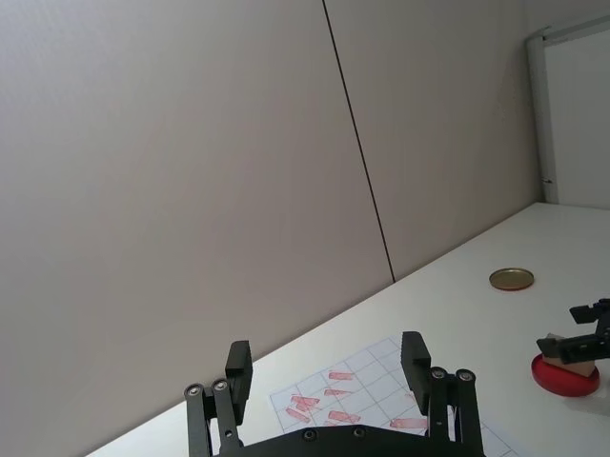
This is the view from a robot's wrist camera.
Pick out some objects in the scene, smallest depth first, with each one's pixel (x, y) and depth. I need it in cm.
- red round lid: [556, 380]; 39.8 cm
- white grid paper: [370, 387]; 47.1 cm
- gold jar lid: [514, 279]; 60.2 cm

